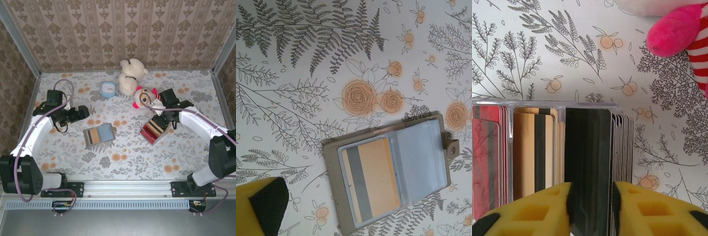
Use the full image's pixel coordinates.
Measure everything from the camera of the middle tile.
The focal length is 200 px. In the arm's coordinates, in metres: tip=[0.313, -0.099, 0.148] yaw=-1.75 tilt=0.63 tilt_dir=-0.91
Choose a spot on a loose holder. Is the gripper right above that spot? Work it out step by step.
Loose holder: at (332, 163)
Where the gripper would land: (330, 145)
Gap right in the picture ~ 0.002 m
Gap up in the picture ~ -0.019 m
Picture right, in the arm's axes = (cos(yaw), sin(yaw)) = (cos(-1.75), sin(-1.75)) = (-0.178, -0.984)
Picture up, in the arm's axes = (-sin(yaw), cos(yaw)) = (0.984, -0.178)
Move = gap right * picture right + gap up * picture up = 0.002 * (-0.178, -0.984) + (-0.019) * (0.984, -0.178) = (-0.019, 0.001) m
Target = tip + move = (0.313, -0.099) + (-0.019, 0.001) = (0.294, -0.098) m
Distance to move = sqrt((-0.019)**2 + 0.001**2) = 0.019 m
Lined up (within 0.02 m)? 0.019 < 0.02, so yes
